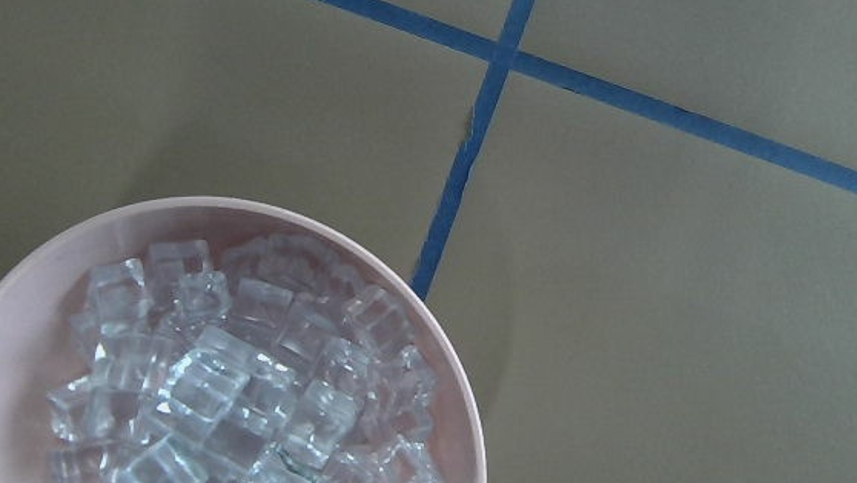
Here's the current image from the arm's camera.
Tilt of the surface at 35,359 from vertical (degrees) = 15
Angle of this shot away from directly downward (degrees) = 4
